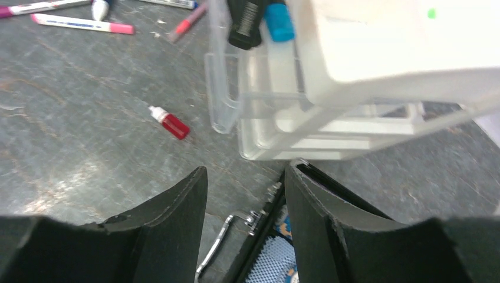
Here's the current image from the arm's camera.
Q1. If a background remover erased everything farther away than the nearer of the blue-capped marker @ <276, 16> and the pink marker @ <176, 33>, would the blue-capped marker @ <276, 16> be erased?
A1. No

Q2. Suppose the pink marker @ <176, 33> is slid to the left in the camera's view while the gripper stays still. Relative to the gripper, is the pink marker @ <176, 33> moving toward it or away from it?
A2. Away from it

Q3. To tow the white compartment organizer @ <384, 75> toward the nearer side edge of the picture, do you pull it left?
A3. No

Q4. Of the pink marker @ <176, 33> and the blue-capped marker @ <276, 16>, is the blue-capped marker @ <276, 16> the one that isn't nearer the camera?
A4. No

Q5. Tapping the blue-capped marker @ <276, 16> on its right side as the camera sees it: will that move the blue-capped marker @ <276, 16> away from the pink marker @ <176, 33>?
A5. No

